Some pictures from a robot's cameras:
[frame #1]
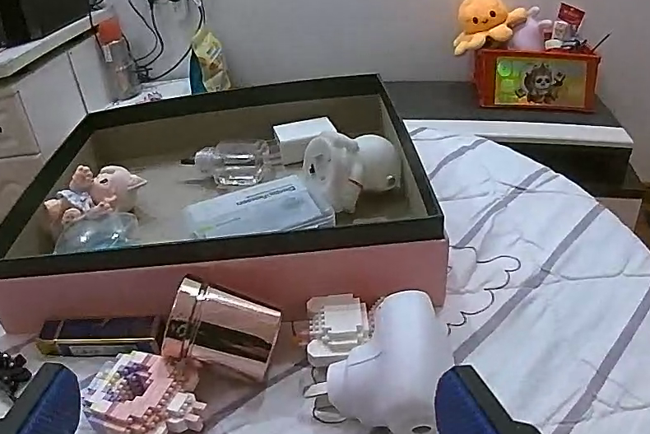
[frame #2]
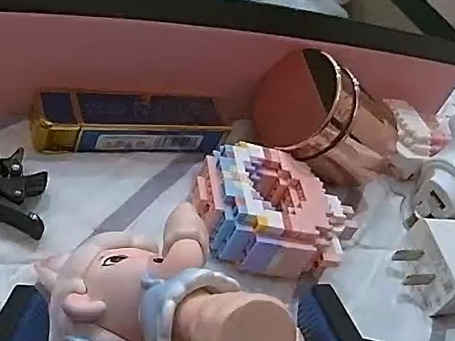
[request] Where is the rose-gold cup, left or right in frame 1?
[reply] left
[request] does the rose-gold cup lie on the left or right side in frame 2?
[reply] right
